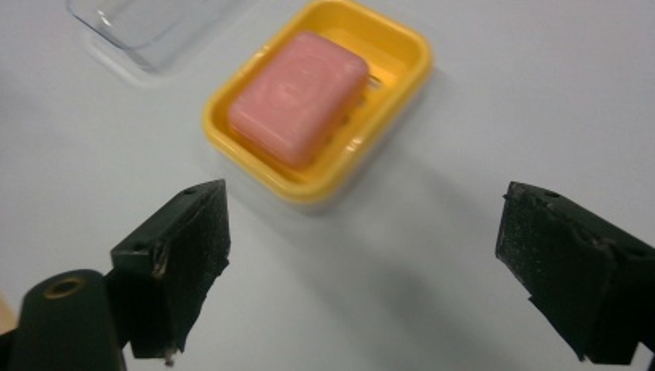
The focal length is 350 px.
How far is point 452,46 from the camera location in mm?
247

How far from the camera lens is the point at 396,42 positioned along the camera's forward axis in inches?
8.47

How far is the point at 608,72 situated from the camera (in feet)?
0.749

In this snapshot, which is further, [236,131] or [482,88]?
[482,88]

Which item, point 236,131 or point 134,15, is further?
point 134,15

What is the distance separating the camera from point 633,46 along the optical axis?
234mm

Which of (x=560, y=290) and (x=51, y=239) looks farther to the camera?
(x=51, y=239)

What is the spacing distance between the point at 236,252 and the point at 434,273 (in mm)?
114

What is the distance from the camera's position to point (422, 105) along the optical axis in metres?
0.230

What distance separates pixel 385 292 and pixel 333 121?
3.86 inches

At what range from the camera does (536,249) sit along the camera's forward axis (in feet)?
0.263

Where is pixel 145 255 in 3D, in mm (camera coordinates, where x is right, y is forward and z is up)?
(-33, 62, -13)

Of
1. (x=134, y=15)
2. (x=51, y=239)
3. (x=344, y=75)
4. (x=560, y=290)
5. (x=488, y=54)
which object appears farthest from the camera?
(x=134, y=15)

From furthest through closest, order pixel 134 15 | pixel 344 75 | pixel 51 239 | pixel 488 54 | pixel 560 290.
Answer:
pixel 134 15 → pixel 488 54 → pixel 51 239 → pixel 344 75 → pixel 560 290

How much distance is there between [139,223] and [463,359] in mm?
201

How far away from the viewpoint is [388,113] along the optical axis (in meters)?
0.190

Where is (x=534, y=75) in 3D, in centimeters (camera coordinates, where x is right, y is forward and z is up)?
(14.1, 23.2, 7.4)

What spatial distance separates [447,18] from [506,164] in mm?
124

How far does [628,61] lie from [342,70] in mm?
198

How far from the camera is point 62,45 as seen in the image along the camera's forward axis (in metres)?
0.279

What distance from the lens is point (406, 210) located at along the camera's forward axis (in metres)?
0.204

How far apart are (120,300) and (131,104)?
8.98 inches

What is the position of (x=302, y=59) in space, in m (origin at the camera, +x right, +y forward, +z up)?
(-0.014, 0.201, 0.073)
